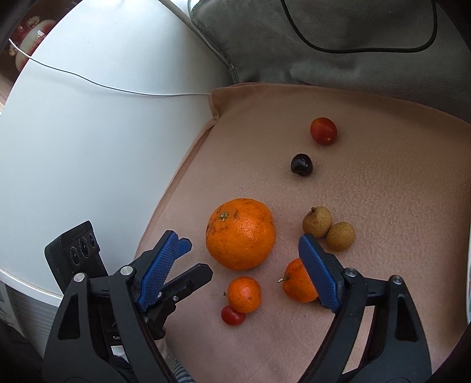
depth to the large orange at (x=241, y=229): 155 millimetres
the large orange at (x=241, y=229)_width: 67 millimetres
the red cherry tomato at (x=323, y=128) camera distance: 175 millimetres
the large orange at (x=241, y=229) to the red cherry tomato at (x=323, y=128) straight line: 137 millimetres
